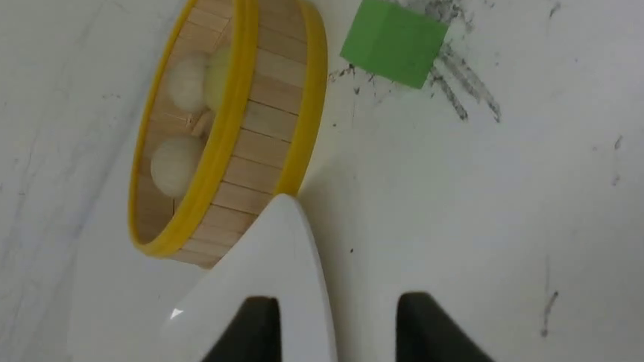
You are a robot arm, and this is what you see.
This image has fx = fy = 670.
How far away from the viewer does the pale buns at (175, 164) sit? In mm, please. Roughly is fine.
Approx. 521 millimeters
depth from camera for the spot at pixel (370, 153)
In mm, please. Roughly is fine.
Approx. 370 millimeters
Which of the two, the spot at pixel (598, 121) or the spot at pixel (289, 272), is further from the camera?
The spot at pixel (289, 272)
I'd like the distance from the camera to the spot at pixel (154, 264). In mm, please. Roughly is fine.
Approx. 691 millimeters
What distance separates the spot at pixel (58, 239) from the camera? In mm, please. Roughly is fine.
Approx. 1135 millimeters
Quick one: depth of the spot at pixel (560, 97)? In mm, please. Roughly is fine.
Approx. 258 millimeters
